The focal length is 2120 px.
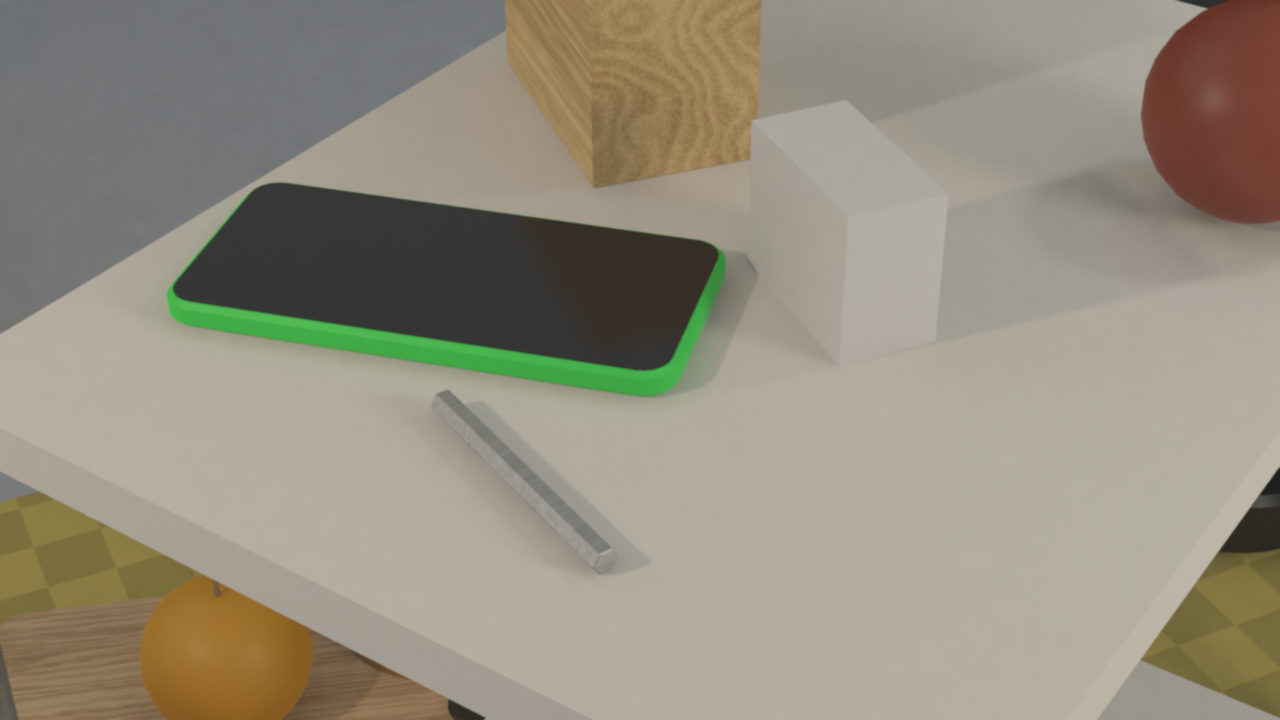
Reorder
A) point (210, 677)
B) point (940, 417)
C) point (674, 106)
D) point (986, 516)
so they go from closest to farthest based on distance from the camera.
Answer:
1. point (986, 516)
2. point (940, 417)
3. point (674, 106)
4. point (210, 677)

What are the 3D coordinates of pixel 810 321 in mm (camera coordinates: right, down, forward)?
(47, -11, 584)

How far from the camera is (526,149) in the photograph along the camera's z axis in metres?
0.67

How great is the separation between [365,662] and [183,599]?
9.8 cm

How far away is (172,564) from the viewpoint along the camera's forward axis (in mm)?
1003

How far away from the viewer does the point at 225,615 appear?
87.4 centimetres

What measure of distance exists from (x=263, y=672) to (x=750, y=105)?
1.164 ft

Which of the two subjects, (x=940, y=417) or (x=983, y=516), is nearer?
(x=983, y=516)

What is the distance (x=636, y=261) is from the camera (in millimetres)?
602

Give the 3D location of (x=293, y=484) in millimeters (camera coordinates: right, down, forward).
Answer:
(-87, 31, 532)

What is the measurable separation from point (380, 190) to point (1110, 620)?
0.27 metres

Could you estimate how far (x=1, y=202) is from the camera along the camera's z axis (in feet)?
8.46

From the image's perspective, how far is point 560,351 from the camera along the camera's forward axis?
1.854 feet

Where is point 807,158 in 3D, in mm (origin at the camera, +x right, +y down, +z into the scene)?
(45, -54, 572)

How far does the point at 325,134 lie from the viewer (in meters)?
2.72

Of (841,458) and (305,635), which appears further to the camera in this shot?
(305,635)

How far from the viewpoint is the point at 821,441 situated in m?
0.55

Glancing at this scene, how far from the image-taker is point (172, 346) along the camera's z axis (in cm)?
58.3

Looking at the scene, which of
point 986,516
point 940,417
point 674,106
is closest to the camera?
point 986,516

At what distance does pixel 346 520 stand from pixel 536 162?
0.597 ft

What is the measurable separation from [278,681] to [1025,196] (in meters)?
0.40

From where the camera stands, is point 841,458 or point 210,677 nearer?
point 841,458

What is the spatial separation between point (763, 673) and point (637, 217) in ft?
0.66
